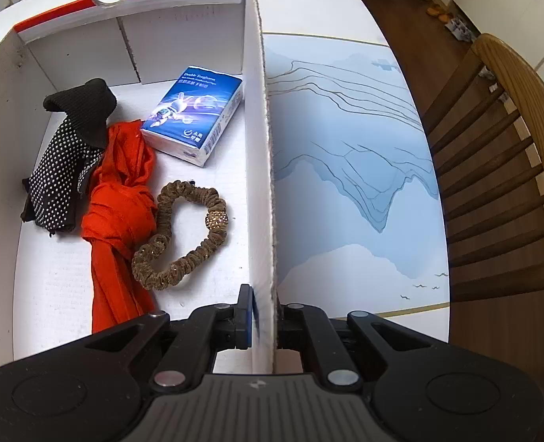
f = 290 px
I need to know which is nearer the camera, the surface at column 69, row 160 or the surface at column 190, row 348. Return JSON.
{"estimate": "surface at column 190, row 348"}
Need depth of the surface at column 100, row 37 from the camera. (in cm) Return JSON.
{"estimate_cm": 16.2}
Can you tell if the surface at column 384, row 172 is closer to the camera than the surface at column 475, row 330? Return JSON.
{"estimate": true}
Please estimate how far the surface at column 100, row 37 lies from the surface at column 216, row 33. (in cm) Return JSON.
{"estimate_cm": 9.0}
